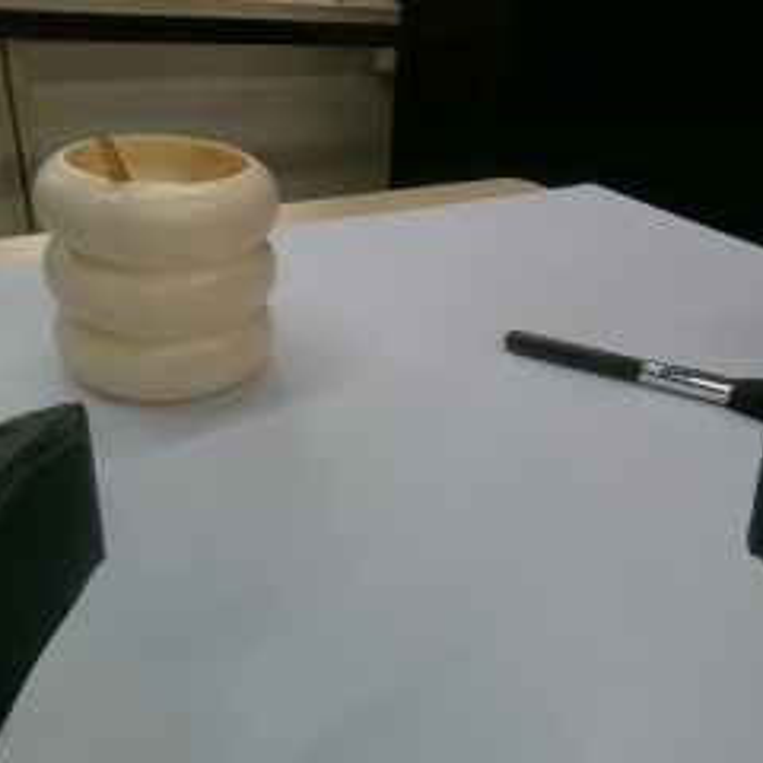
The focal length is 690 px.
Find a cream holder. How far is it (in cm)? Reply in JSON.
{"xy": [157, 265], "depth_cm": 27.2}
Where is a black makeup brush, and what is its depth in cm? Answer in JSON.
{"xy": [650, 373], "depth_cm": 36.5}
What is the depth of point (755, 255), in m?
0.572
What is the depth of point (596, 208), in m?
0.642
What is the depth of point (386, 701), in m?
0.199
